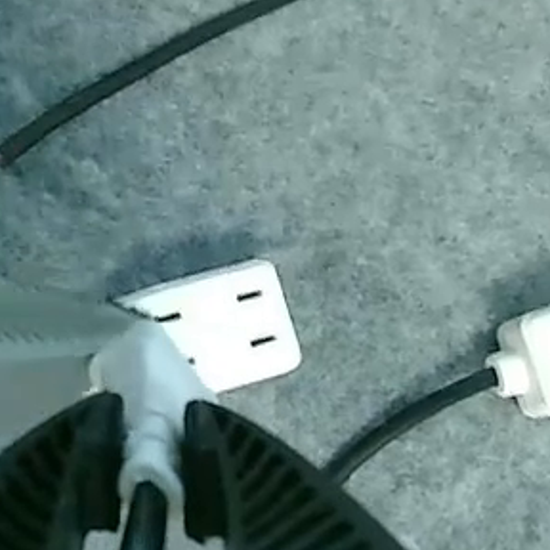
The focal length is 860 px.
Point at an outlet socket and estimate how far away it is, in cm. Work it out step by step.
Position in the image: (205, 323)
Opposite edges: (195, 275), (230, 390)
Size in pixels = √((230 - 195)² + (390 - 275)²) = 120 px
True size ≈ 3.1 cm
Depth = focal length · true size / size in pixels = 860 · 3.1 / 120 = 22.2 cm
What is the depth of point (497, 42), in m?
0.272
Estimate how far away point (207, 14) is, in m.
0.258
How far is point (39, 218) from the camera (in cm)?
23.6
